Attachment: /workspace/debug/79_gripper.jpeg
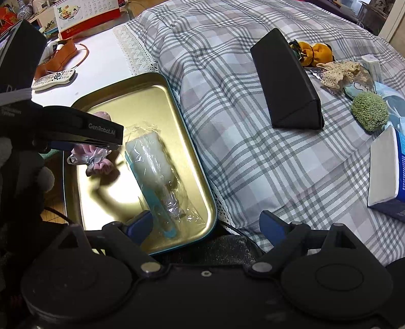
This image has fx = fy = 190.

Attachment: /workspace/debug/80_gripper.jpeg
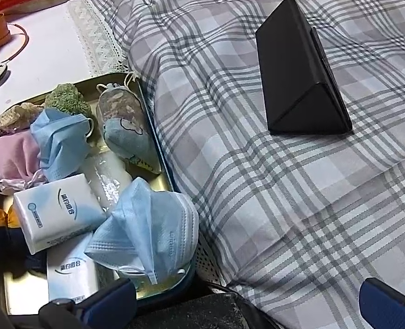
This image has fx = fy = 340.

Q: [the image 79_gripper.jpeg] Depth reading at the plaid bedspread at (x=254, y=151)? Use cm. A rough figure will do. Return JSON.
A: {"estimate_cm": 21}
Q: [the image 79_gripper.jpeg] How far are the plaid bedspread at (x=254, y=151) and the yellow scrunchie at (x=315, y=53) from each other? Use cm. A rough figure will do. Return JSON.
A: {"estimate_cm": 22}
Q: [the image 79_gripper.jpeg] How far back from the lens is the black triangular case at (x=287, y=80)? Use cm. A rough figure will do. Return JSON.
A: {"estimate_cm": 19}
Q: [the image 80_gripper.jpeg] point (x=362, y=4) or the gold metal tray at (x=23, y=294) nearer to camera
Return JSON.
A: {"estimate": "gold metal tray at (x=23, y=294)"}
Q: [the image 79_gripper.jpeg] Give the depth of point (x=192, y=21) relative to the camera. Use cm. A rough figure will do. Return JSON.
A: {"estimate_cm": 32}
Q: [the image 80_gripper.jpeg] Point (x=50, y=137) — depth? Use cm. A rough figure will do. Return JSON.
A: {"estimate_cm": 30}
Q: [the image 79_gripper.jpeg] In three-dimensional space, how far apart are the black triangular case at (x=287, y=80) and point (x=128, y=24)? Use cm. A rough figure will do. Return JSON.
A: {"estimate_cm": 57}
